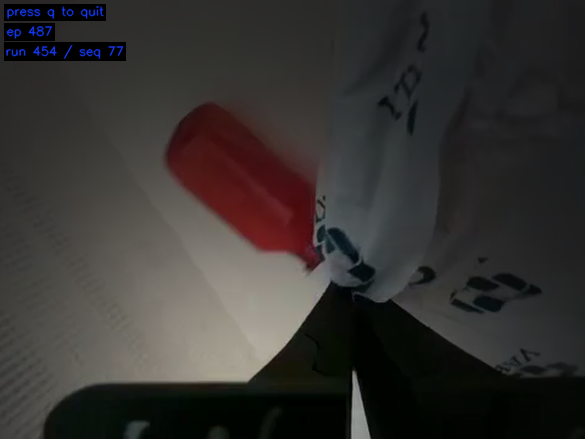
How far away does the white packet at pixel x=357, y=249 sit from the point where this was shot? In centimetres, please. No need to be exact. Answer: 9 centimetres.
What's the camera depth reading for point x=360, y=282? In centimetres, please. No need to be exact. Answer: 10 centimetres.
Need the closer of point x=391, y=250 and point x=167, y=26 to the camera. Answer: Point x=391, y=250.
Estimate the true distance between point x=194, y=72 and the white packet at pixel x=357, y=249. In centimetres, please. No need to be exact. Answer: 15 centimetres.
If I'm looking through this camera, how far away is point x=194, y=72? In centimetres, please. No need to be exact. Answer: 20 centimetres.
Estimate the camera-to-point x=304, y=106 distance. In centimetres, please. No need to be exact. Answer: 19 centimetres.
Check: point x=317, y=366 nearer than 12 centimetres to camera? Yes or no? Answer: Yes.
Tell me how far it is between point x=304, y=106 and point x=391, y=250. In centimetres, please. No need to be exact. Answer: 12 centimetres.
